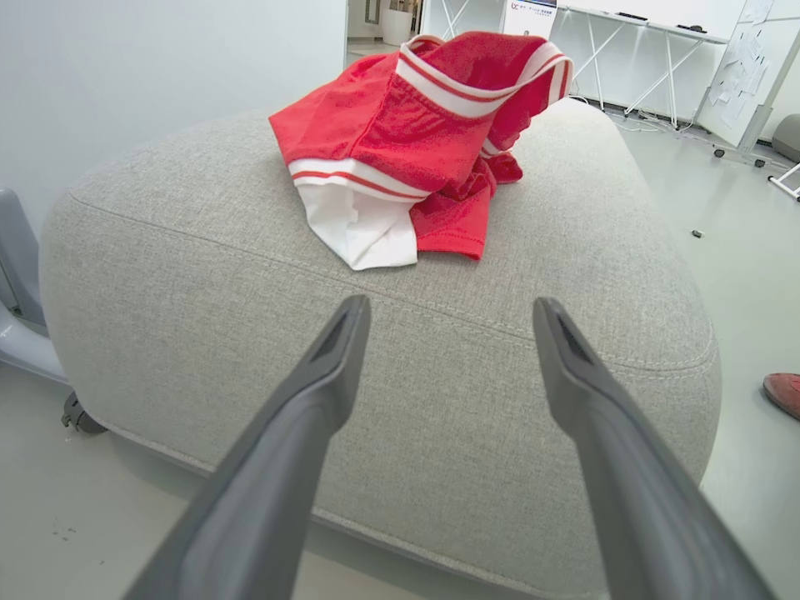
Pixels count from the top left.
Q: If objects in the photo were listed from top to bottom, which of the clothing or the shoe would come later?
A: The shoe
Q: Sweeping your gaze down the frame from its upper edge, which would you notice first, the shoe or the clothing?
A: The clothing
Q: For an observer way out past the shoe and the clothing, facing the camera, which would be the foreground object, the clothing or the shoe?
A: The shoe
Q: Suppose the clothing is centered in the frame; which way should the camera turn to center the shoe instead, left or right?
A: Right
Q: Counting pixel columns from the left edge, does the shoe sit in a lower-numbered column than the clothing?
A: No
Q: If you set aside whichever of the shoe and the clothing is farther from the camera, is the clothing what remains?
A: Yes
